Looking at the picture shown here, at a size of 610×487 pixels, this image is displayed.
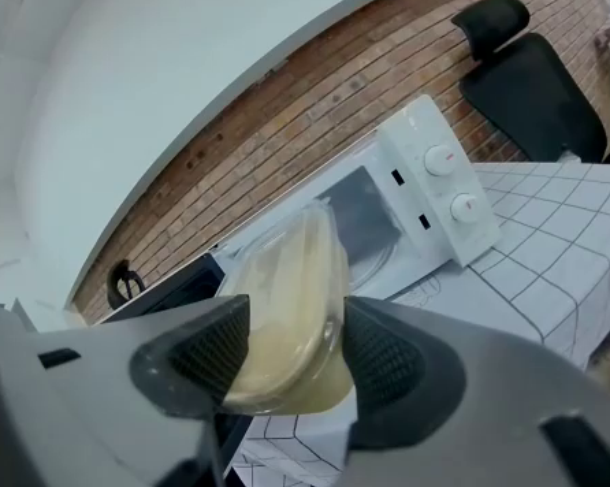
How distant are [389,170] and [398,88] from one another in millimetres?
563

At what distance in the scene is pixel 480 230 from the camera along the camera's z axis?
252mm

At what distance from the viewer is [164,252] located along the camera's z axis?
1.00m

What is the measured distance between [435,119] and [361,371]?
0.28 meters

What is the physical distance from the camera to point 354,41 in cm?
52.2

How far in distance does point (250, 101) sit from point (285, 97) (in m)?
0.14

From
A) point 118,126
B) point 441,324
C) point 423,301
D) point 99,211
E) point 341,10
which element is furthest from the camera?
point 99,211

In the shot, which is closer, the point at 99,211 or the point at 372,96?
the point at 372,96

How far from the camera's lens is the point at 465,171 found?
0.23 meters

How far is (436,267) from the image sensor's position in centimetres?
31.2

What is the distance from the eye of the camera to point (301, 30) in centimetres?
44.6

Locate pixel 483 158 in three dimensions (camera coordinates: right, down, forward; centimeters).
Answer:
(67.6, -28.4, 59.8)

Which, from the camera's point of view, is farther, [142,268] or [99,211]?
[142,268]

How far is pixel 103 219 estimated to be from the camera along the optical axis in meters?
0.82

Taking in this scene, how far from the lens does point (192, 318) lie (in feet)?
0.27

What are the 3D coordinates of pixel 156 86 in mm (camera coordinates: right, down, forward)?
(-566, -567, 525)

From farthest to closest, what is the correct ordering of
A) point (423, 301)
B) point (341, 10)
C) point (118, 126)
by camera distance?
point (118, 126) > point (341, 10) > point (423, 301)

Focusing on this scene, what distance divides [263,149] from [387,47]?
2.023 feet

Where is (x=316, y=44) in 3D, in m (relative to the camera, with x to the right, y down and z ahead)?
(0.055, -0.721, 0.544)

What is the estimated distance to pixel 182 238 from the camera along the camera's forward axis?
93.6 cm

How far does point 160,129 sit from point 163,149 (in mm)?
81

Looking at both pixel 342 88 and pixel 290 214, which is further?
pixel 342 88

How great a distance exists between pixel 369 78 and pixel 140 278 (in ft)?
3.80
